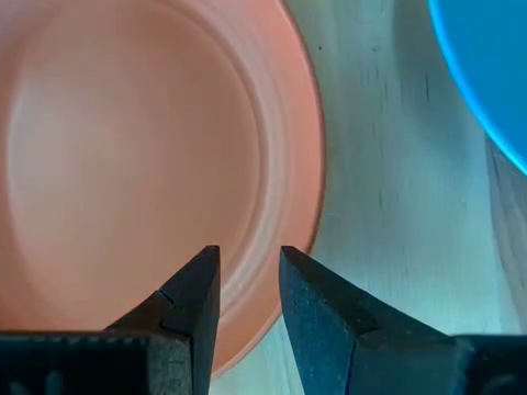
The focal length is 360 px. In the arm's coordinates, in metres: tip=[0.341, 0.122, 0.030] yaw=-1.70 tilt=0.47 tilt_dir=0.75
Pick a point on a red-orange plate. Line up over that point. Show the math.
Red-orange plate: at (98, 165)
Going straight down, the gripper lands at: (278, 244)
Gap right in the picture ≈ -0.087 m
Gap up in the picture ≈ 0.033 m
Picture right, in the arm's axes = (cos(yaw), sin(yaw)) = (cos(-1.70), sin(-1.70)) = (-0.129, -0.992)
Picture up, in the arm's axes = (-sin(yaw), cos(yaw)) = (0.992, -0.129)
Move = gap right × picture right + gap up × picture up = -0.087 × (-0.129, -0.992) + 0.033 × (0.992, -0.129) = (0.044, 0.082) m
Target = tip + move = (0.341, 0.122) + (0.044, 0.082) = (0.385, 0.204) m
Distance to move = √(0.044² + 0.082²) = 0.093 m
Lined up already (within 0.02 m)? 0.093 ≥ 0.02, so no
